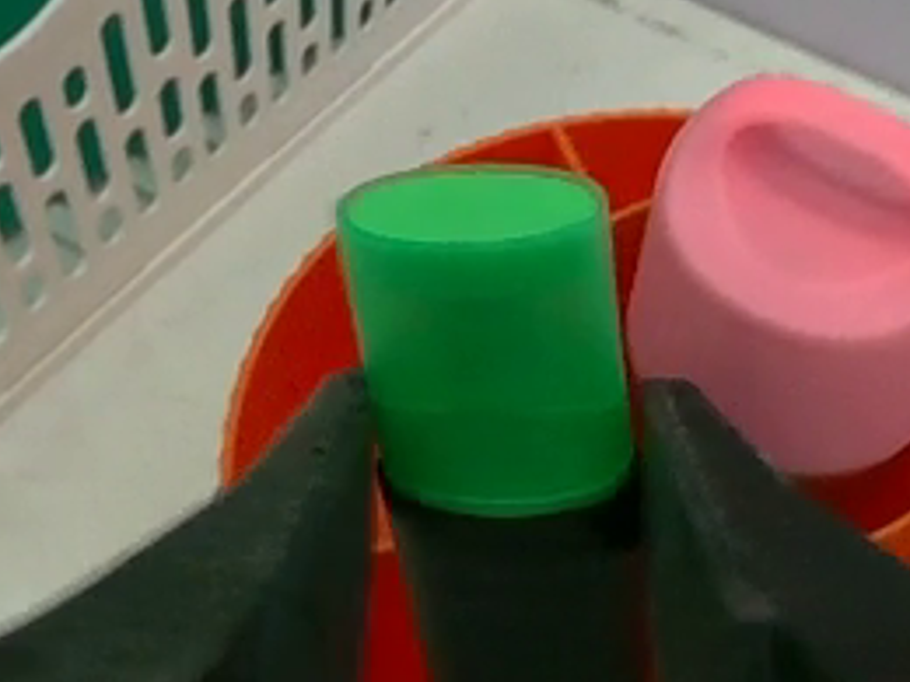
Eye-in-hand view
1. Before I do anything, I need to know how wide the green cap at pixel (477, 271) is. I need it in mm.
25
2. depth of the pink cap at pixel (820, 264)
I need it in mm.
154
3. How long would a straight line from the green cap at pixel (477, 271) to the pink cap at pixel (820, 264) be (mm)?
47
